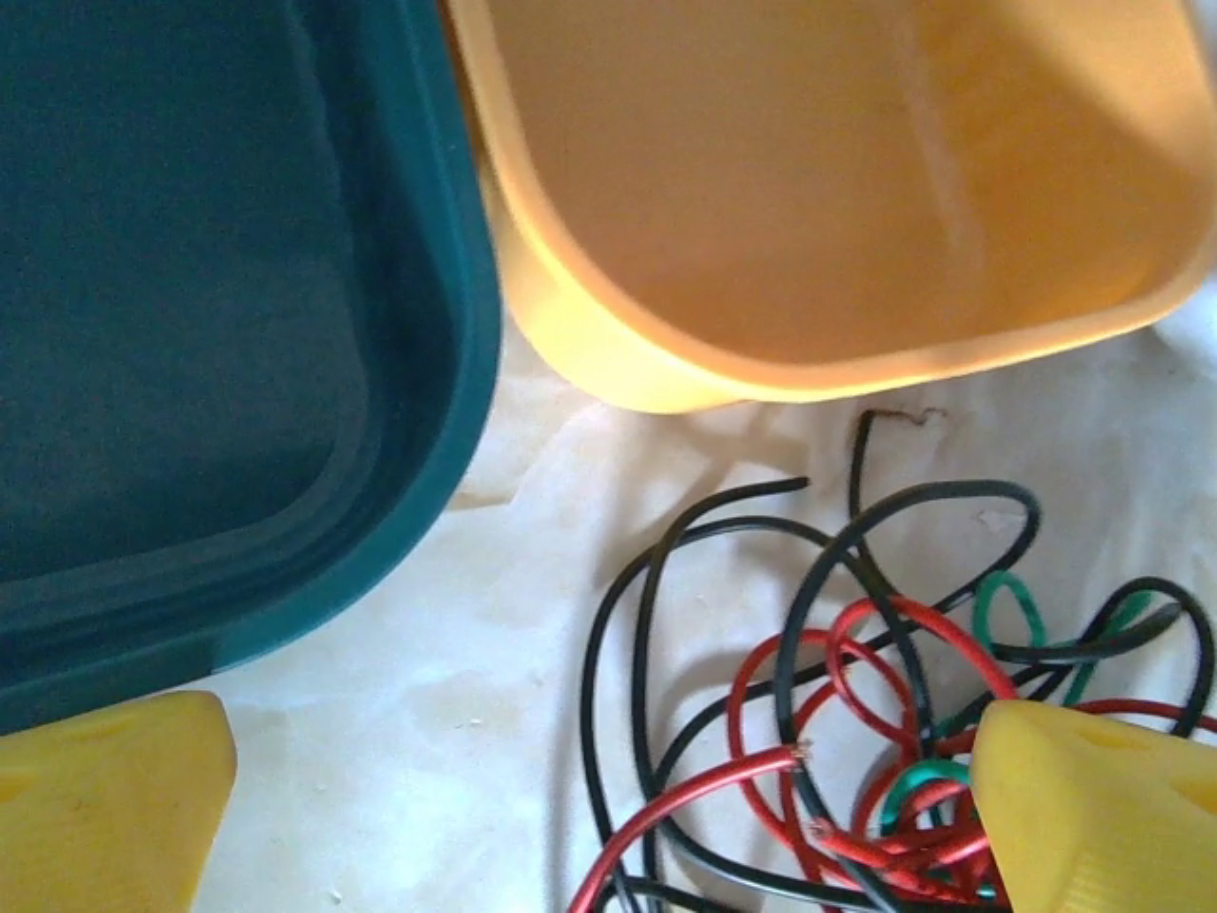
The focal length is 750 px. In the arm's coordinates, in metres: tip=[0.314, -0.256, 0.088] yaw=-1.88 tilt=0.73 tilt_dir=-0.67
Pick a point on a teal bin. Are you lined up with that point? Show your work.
Teal bin: at (251, 309)
Spot straight below the gripper: (497, 689)
Offset right in the image: about -0.057 m
Offset up in the image: about 0.079 m
Image right, in the arm's axes = (cos(yaw), sin(yaw)) = (cos(-1.88), sin(-1.88)) = (-0.304, -0.953)
Image up, in the arm's axes = (-sin(yaw), cos(yaw)) = (0.953, -0.304)
Move = offset right * image right + offset up * image up = -0.057 * (-0.304, -0.953) + 0.079 * (0.953, -0.304) = (0.093, 0.030) m
Goal = tip + move = (0.314, -0.256) + (0.093, 0.030) = (0.407, -0.226) m
Length of the move = sqrt(0.093^2 + 0.030^2) = 0.098 m
Lined up (within 0.02 m)? 0.098 >= 0.02, so no
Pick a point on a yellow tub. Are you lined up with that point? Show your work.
Yellow tub: at (792, 200)
Spot straight below the gripper: (497, 689)
Offset right in the image: about 0.073 m
Offset up in the image: about 0.126 m
Image right, in the arm's axes = (cos(yaw), sin(yaw)) = (cos(-1.88), sin(-1.88)) = (-0.304, -0.953)
Image up, in the arm's axes = (-sin(yaw), cos(yaw)) = (0.953, -0.304)
Move = offset right * image right + offset up * image up = 0.073 * (-0.304, -0.953) + 0.126 * (0.953, -0.304) = (0.098, -0.108) m
Goal = tip + move = (0.314, -0.256) + (0.098, -0.108) = (0.412, -0.364) m
Length of the move = sqrt(0.098^2 + (-0.108)^2) = 0.146 m
Lined up (within 0.02 m)? 0.146 >= 0.02, so no
